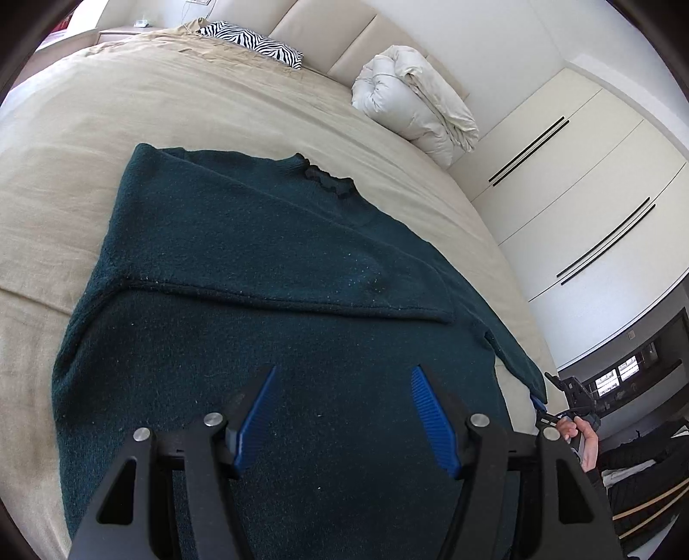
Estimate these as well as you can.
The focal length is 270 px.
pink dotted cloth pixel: Not in view.
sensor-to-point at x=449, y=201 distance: 0.836 m.
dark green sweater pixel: x=267, y=344
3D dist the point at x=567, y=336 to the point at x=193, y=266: 1.827 m.
